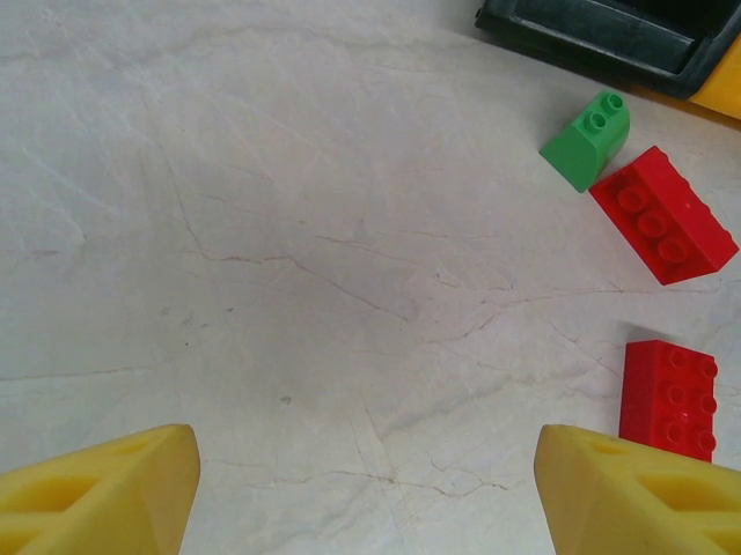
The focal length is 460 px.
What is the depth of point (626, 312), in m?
0.227
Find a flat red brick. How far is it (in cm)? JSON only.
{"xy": [669, 399], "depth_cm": 19.4}
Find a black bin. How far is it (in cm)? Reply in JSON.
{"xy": [591, 35], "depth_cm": 22.0}
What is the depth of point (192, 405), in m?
0.177
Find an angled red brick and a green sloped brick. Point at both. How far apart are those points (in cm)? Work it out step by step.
Angled red brick: at (662, 214), depth ≈ 21.5 cm
Green sloped brick: at (588, 141), depth ≈ 21.3 cm
Gap across the image ≈ 5.0 cm
Depth gap = 21.5 − 21.3 = 0.2 cm
Distance = √(gap across the image² + depth gap²) = √(5.0² + 0.2²) = 5.0 cm
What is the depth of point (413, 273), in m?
0.209
